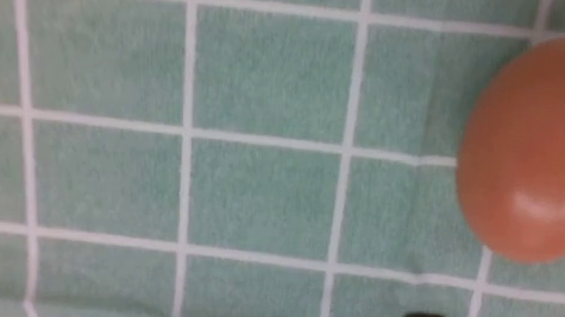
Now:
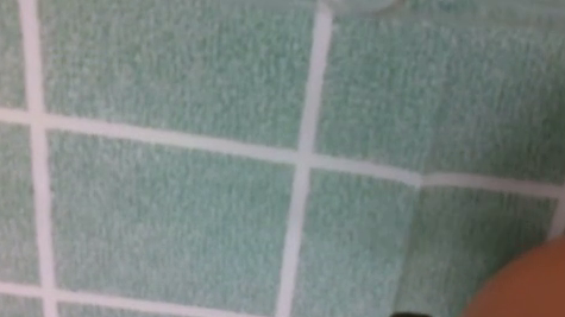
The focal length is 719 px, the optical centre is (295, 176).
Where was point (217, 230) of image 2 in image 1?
[305, 75]
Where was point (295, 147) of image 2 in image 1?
[357, 8]
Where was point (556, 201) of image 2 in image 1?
[530, 39]
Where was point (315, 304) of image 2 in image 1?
[371, 132]
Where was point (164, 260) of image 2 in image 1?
[268, 101]
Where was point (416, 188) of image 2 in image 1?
[438, 33]
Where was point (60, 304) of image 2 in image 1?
[194, 141]
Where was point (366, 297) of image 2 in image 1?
[406, 123]
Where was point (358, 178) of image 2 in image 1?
[399, 30]
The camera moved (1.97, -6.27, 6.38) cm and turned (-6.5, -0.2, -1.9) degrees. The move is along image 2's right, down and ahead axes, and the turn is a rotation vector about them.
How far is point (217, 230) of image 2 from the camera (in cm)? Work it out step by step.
Same point in image 1: (305, 75)
Lens distortion: small
Corrected for the turn = (305, 75) rotated by (6.5, 0.2, 1.9) degrees = (313, -9)
Shift in y = -9 - 230 = -239 px
Pixels from centre = -9 - 176 = -185 px
Depth = (focal length * move down - pixels from centre * move ahead) / shift = (719 * (-6.27) - (-185) * 6.38) / (-239) = (-4508.13 - (-1180.3)) / (-239) = -3327.83 / (-239) = 13.9 cm
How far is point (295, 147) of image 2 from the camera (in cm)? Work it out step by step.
Same point in image 1: (357, 8)
Lens distortion: small
Corrected for the turn = (357, 8) rotated by (6.5, 0.2, 1.9) degrees = (369, -79)
Shift in y = -79 - 147 = -226 px
Pixels from centre = -79 - 176 = -255 px
Depth = (focal length * move down - pixels from centre * move ahead) / shift = (719 * (-6.27) - (-255) * 6.38) / (-226) = (-4508.13 - (-1626.9)) / (-226) = -2881.23 / (-226) = 12.7 cm
